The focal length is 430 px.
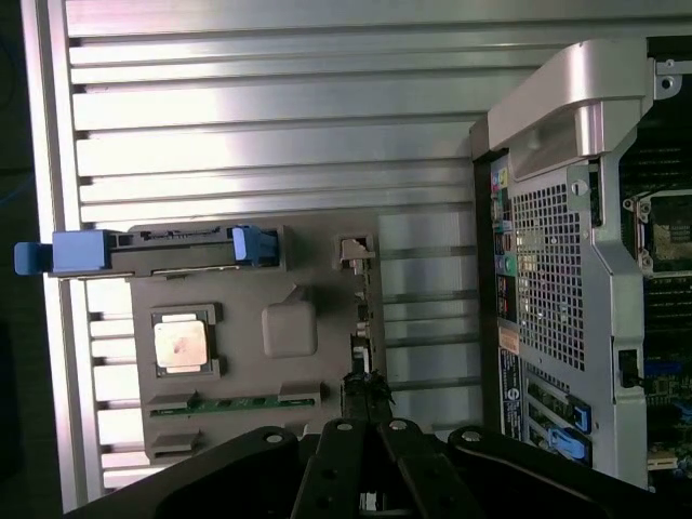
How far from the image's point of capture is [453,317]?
1.261 ft

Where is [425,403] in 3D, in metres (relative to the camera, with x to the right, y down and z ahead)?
(0.073, 0.126, 0.385)

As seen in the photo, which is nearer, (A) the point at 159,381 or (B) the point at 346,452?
(B) the point at 346,452

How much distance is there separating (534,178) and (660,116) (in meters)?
0.142

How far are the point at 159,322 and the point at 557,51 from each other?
423 millimetres

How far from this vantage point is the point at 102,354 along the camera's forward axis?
0.376 metres

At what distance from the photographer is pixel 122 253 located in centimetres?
22.3

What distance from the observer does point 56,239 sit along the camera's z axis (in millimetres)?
217

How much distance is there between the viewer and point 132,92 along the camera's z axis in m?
0.373

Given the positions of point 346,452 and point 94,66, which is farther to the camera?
point 94,66

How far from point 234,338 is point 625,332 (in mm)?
289

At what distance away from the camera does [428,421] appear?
0.386m

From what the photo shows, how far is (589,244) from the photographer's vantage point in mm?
232

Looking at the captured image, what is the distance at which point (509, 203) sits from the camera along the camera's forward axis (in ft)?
1.093

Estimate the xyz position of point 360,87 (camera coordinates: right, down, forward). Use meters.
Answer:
(0.014, -0.157, 0.376)

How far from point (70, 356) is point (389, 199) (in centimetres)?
31.8

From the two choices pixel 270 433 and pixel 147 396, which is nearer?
pixel 270 433
